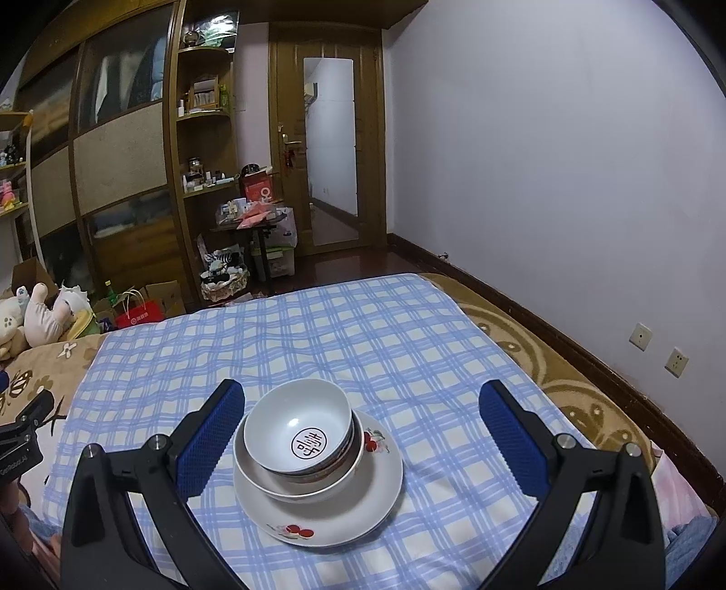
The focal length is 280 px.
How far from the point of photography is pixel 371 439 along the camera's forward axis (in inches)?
12.02

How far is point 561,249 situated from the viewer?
96.6 centimetres

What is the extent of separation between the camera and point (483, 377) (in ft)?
1.30

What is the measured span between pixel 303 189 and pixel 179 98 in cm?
118.7

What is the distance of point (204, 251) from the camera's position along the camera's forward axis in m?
1.48

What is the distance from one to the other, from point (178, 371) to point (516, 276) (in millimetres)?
1418

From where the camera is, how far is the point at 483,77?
40.11 inches

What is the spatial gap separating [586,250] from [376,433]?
3.611 ft

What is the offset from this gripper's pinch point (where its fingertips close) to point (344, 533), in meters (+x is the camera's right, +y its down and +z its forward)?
(-0.018, 0.183, 0.068)

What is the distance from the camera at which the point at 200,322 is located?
22.64 inches

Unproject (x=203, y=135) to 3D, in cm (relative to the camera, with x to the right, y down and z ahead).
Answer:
(-94.3, -98.5, 124.6)

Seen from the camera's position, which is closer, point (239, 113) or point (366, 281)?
point (366, 281)

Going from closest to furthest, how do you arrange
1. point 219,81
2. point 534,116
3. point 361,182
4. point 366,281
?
point 366,281 < point 534,116 < point 219,81 < point 361,182

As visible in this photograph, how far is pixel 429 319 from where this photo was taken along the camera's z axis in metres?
0.54

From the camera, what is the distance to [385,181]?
219.9cm

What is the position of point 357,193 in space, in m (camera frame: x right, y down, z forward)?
(-0.035, -0.882, 2.171)

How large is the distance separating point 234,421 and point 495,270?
153.3 cm

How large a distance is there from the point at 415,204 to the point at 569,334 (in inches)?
56.35

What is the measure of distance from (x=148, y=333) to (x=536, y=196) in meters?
1.50

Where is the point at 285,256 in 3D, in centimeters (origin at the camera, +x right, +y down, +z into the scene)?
(-50.7, -29.6, 178.6)

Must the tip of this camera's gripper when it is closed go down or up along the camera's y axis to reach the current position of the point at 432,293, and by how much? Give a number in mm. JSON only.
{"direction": "up", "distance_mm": 53}

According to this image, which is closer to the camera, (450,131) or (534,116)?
(534,116)

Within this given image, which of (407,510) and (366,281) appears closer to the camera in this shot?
(407,510)

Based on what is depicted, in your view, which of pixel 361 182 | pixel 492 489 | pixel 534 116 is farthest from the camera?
pixel 361 182

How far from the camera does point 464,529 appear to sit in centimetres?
20.4

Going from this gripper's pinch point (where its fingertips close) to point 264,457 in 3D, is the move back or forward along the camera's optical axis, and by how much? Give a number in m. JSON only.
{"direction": "forward", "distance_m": 0.106}

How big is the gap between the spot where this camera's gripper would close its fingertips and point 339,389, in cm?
15.5
